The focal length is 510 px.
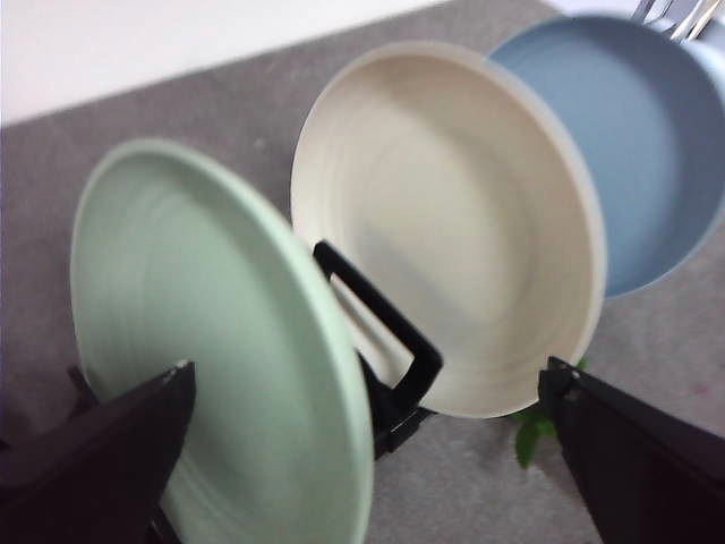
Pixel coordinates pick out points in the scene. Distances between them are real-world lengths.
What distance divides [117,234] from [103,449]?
180 mm

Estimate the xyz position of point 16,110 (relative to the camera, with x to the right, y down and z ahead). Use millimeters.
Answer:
(-317, -145, 460)

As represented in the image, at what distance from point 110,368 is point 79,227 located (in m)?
0.075

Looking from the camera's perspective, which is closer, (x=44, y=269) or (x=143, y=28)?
(x=44, y=269)

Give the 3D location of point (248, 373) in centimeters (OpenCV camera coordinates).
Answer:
(-5.0, 4.1, 21.2)

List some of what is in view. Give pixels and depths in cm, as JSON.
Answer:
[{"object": "green plate", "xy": [214, 340], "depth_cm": 22.3}]

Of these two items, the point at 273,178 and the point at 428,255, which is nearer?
the point at 428,255

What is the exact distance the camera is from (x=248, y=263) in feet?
0.652

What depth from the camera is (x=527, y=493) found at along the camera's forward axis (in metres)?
0.326

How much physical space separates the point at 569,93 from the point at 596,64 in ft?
0.083

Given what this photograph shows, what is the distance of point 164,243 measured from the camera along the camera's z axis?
0.234 m

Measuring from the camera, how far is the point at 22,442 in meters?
0.299

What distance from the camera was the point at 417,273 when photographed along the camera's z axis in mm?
311

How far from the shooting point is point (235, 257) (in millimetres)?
205

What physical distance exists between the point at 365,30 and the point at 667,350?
1.741ft

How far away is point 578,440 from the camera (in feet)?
0.380

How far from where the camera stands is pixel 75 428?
9.5cm

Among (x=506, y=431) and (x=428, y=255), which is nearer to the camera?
(x=428, y=255)
